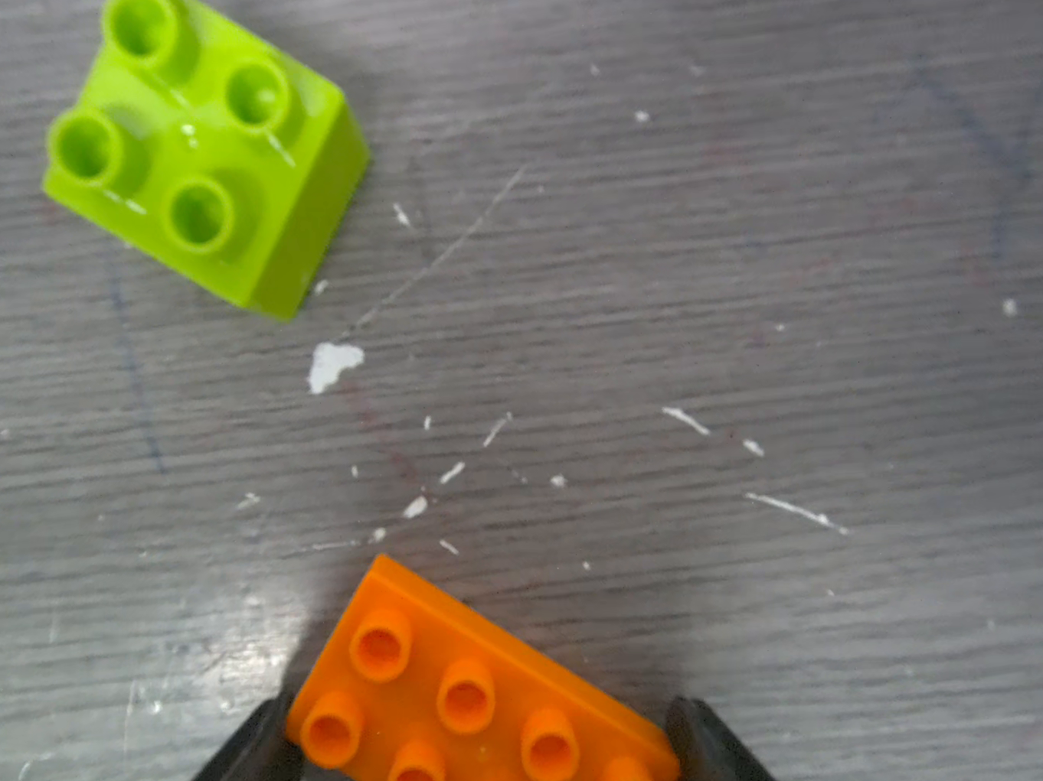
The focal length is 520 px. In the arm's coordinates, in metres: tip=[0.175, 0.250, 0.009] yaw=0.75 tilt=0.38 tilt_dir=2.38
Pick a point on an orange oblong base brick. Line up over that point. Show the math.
Orange oblong base brick: at (482, 736)
Spot straight below the gripper: (502, 723)
Gap right in the picture: about -0.003 m
Gap up in the picture: about 0.006 m (as if seen from straight overhead; perspective puts the point's pixel below the landing spot)
Picture right, in the arm's axes = (cos(yaw), sin(yaw)) = (cos(0.75), sin(0.75)) = (0.732, 0.682)
Picture up, in the arm's axes = (-sin(yaw), cos(yaw)) = (-0.682, 0.732)
Move = gap right * picture right + gap up * picture up = -0.003 * (0.732, 0.682) + 0.006 * (-0.682, 0.732) = (-0.006, 0.002) m
Target = tip + move = (0.175, 0.250) + (-0.006, 0.002) = (0.169, 0.252) m
Distance to move = sqrt((-0.006)^2 + 0.002^2) = 0.006 m
Lined up before the move (within 0.02 m)? 0.006 < 0.02, so yes
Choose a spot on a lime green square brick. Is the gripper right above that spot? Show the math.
Lime green square brick: at (206, 146)
Spot straight below the gripper: (502, 723)
Gap right in the picture: about -0.040 m
Gap up in the picture: about 0.088 m
Picture right, in the arm's axes = (cos(yaw), sin(yaw)) = (cos(0.75), sin(0.75)) = (0.732, 0.682)
Picture up, in the arm's axes = (-sin(yaw), cos(yaw)) = (-0.682, 0.732)
Move = gap right * picture right + gap up * picture up = -0.040 * (0.732, 0.682) + 0.088 * (-0.682, 0.732) = (-0.089, 0.037) m
Target = tip + move = (0.175, 0.250) + (-0.089, 0.037) = (0.086, 0.287) m
Distance to move = sqrt((-0.089)^2 + 0.037^2) = 0.096 m
Lined up (within 0.02 m)? 0.096 >= 0.02, so no
